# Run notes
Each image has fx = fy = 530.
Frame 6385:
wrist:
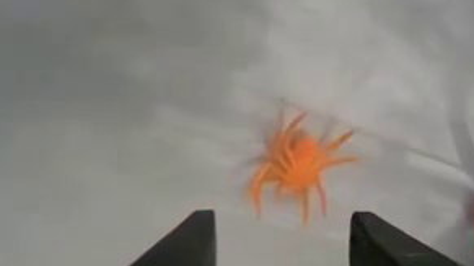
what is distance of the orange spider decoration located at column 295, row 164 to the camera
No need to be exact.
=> 152 mm
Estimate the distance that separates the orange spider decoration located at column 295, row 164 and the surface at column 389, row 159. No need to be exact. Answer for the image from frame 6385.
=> 32 mm
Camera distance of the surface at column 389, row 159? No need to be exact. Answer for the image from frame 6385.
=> 162 mm
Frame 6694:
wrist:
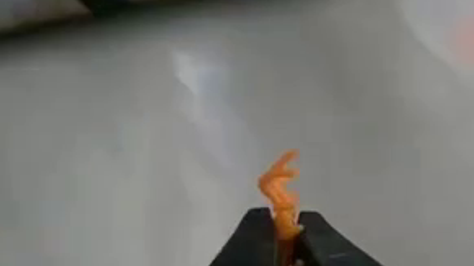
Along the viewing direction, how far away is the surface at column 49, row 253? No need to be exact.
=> 305 mm
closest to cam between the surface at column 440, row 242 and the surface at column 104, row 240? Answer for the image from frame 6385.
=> the surface at column 104, row 240
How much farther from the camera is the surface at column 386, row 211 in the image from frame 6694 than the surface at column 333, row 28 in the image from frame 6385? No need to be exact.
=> 149 mm
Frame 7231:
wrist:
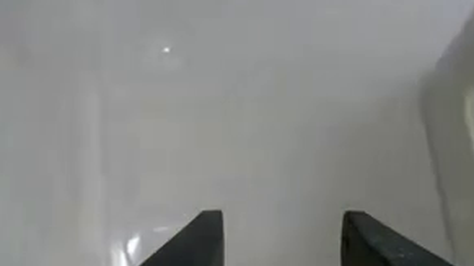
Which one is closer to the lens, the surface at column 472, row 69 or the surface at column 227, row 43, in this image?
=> the surface at column 472, row 69
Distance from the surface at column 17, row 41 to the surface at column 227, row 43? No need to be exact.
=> 106 mm
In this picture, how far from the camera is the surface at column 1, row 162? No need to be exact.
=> 254 mm
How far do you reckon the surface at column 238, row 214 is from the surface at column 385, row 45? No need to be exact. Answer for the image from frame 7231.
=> 116 mm
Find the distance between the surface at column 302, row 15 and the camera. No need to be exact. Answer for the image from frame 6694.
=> 523 mm
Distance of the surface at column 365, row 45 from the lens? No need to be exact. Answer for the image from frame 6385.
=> 144 mm
